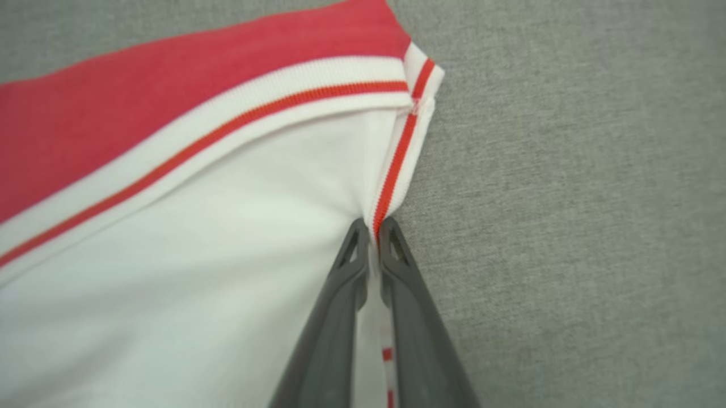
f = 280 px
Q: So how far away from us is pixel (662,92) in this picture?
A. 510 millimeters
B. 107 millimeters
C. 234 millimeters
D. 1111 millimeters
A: B.
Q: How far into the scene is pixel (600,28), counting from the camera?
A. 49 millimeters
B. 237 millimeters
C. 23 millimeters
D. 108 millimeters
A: D.
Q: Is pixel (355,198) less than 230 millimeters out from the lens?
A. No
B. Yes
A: B.
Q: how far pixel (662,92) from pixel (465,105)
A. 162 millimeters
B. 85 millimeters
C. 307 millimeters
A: B.
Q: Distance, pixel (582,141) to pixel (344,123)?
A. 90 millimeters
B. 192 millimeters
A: A.
